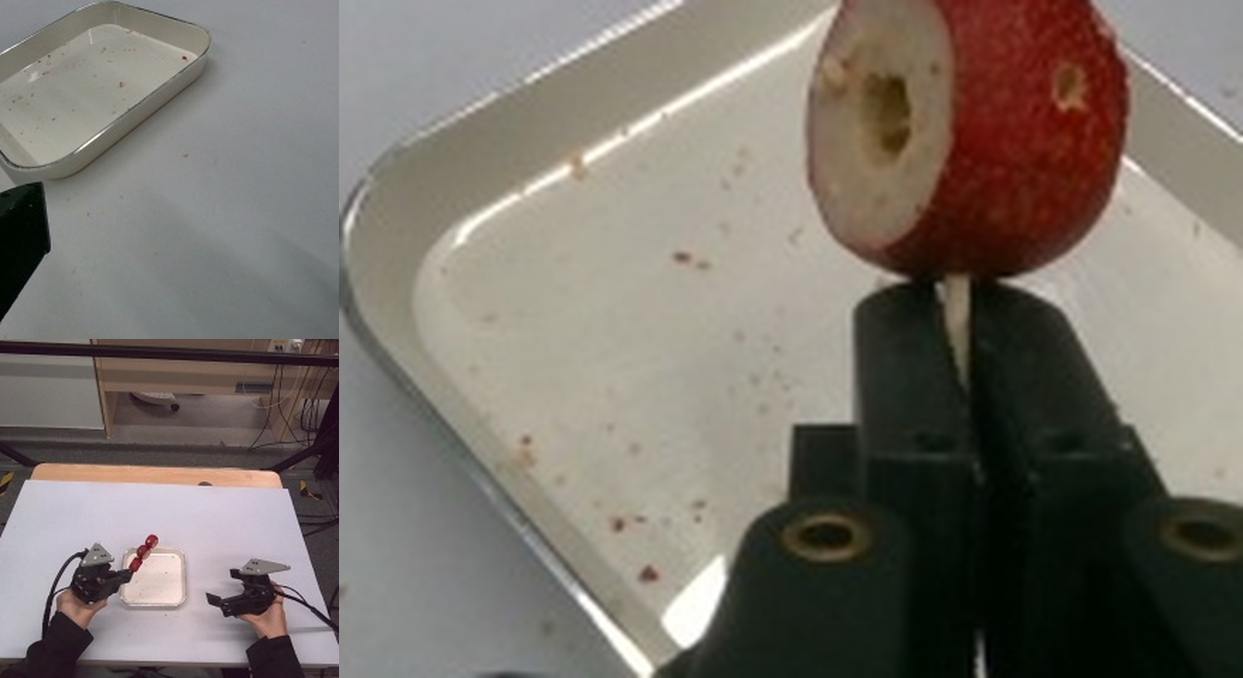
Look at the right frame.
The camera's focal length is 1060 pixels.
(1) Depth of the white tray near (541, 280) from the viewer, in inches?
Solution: 7.4
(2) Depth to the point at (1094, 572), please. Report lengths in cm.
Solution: 7.3
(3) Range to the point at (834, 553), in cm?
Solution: 6.8
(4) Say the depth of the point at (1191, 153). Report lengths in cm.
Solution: 20.9
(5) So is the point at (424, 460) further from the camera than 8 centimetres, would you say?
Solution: yes
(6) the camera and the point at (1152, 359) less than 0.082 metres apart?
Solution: no
